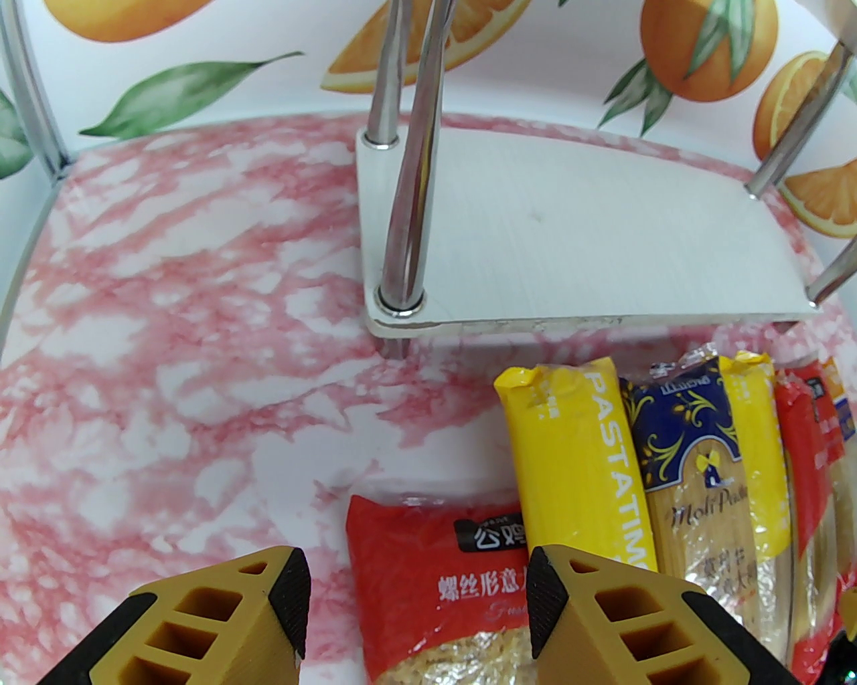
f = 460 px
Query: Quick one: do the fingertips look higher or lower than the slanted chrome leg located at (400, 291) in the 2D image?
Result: lower
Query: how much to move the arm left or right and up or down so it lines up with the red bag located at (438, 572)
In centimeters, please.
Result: 2 centimeters right, 12 centimeters down
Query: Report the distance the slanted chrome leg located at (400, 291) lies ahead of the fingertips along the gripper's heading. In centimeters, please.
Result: 17 centimeters
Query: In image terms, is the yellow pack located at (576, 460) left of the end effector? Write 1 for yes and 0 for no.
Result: 0
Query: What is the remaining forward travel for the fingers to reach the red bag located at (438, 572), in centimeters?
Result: 7 centimeters
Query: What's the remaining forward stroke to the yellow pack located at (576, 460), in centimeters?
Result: 11 centimeters
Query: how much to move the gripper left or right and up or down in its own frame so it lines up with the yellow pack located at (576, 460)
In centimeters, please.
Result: 9 centimeters right, 7 centimeters down
